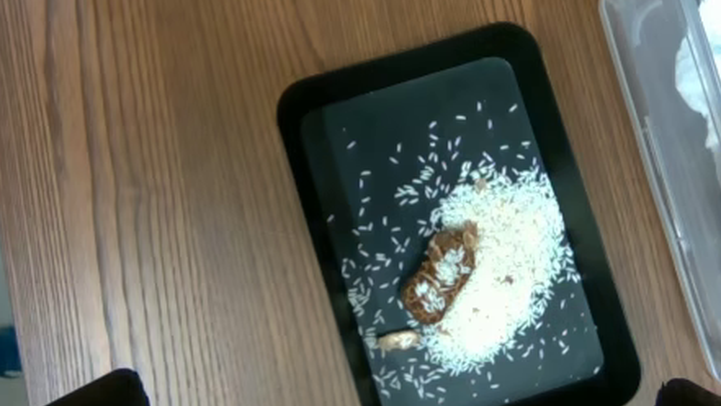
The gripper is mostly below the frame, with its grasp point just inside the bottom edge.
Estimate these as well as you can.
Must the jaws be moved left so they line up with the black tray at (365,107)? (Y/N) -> Y
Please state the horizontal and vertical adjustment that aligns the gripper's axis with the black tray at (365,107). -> 1.1 inches left and 1.2 inches down
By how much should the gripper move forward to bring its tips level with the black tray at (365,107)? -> 12.6 inches
